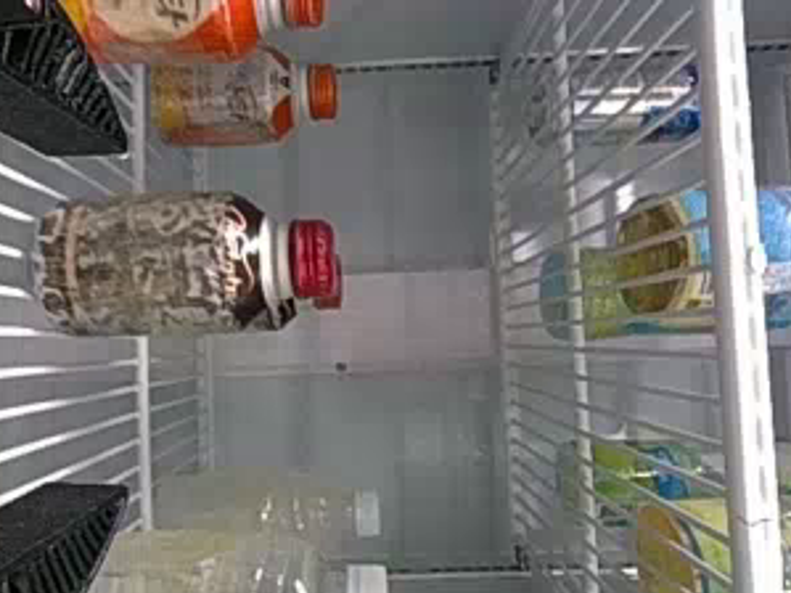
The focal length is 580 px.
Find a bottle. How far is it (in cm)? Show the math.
Location: (223, 104)
Opposite edges: (151, 111), (337, 85)
Span in pixels = sqrt((337 - 151)^2 + (111 - 85)^2) = 188 px
Physical span: about 12.9 cm
Depth = focal length * physical span / span in pixels = 580 * 12.9 / 188 = 39.8 cm
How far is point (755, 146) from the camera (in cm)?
54.3
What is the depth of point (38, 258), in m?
0.25
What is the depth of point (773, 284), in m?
0.25
